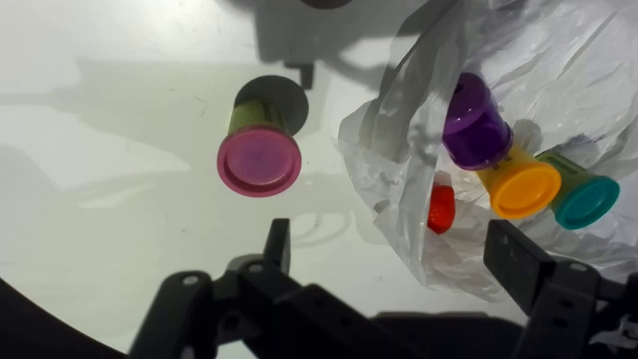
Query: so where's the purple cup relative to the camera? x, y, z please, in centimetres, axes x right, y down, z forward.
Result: (10.7, -3.4, 25.0)
